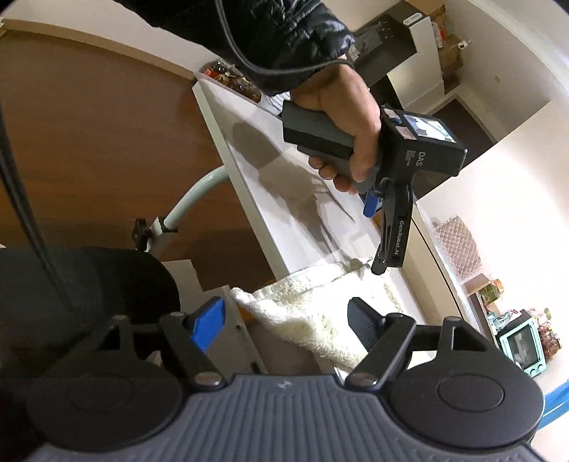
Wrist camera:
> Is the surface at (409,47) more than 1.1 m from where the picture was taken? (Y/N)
Y
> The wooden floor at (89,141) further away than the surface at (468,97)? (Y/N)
N
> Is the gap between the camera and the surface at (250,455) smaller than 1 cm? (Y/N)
N
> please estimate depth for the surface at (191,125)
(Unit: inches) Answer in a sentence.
The camera is separated from the surface at (191,125) by 56.6 in.
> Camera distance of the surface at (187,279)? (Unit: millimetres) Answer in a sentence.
In this image, the depth of the surface at (187,279) is roughly 535 mm.
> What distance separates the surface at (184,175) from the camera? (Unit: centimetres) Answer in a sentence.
The distance between the lens and the surface at (184,175) is 115.1 cm.
